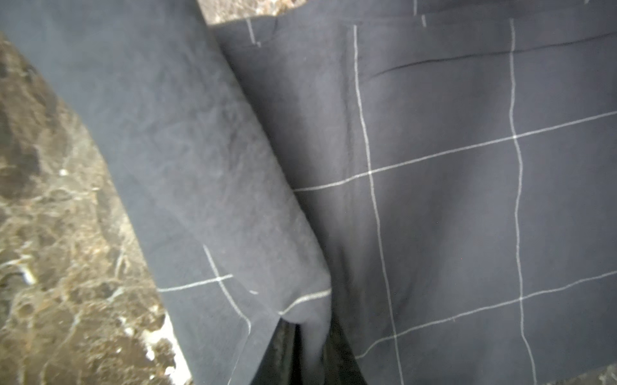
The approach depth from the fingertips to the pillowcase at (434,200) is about 0.04 m.
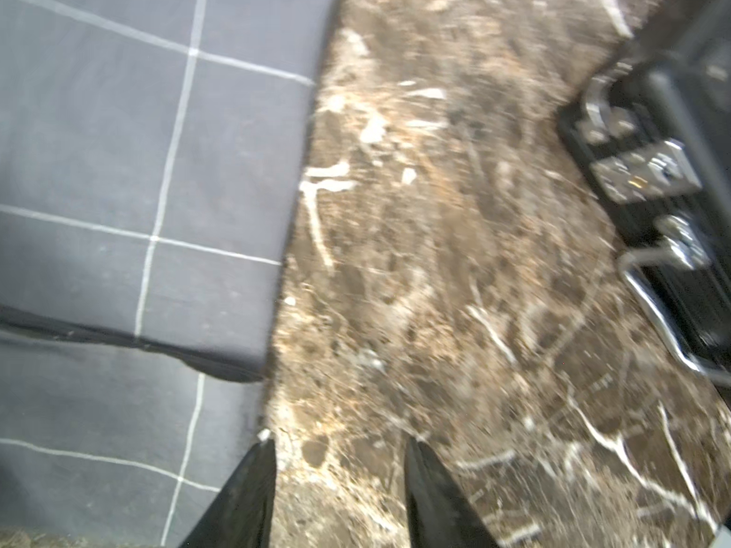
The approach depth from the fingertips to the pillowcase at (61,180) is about 0.08 m.
